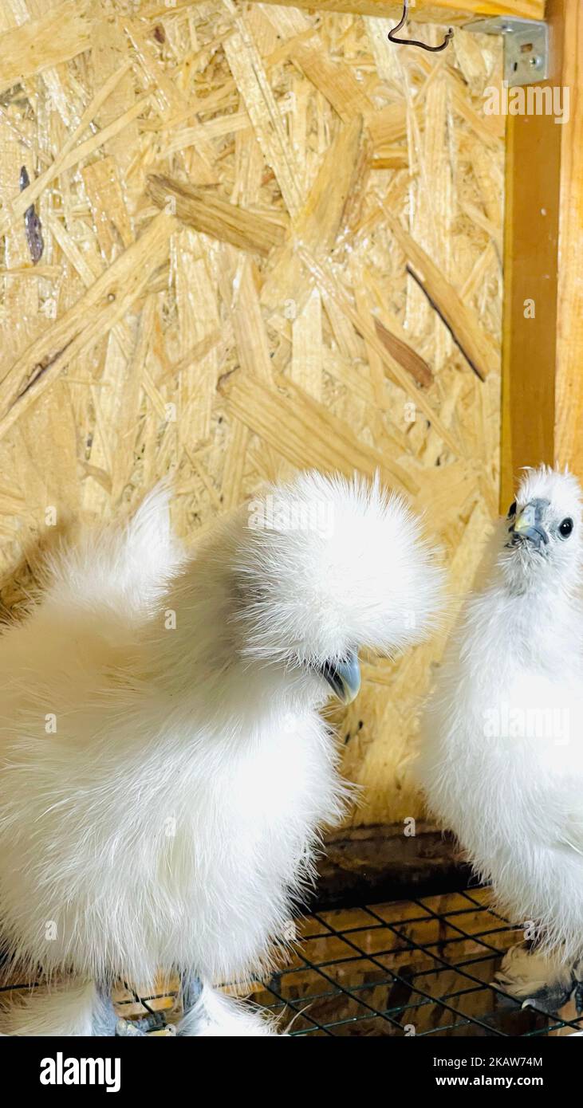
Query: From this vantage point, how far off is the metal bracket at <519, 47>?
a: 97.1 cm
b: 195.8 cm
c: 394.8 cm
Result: a
